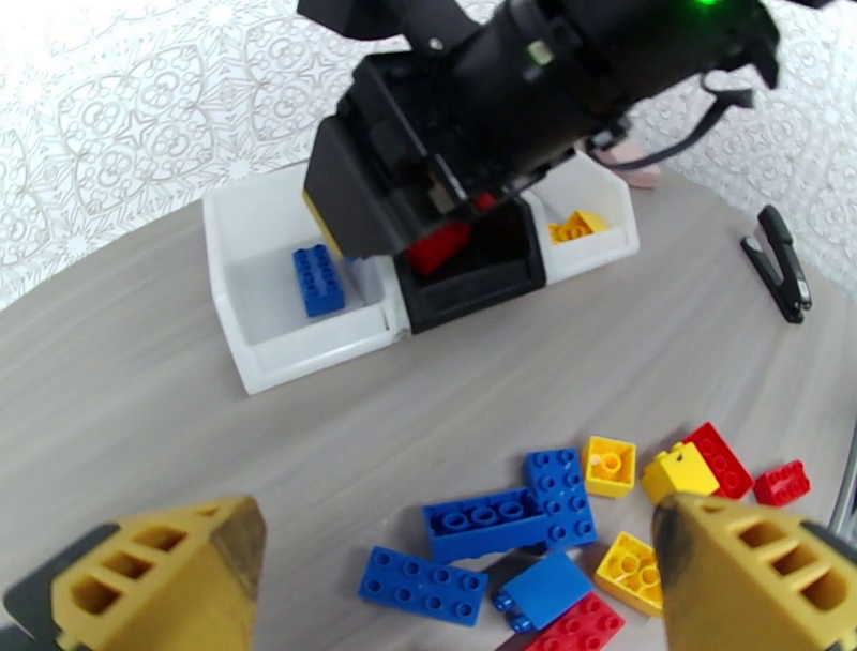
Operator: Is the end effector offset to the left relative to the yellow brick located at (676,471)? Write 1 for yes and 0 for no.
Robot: 1
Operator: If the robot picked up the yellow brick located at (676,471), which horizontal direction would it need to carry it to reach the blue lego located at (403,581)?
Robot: left
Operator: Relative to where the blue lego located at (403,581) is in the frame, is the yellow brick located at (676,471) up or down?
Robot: up
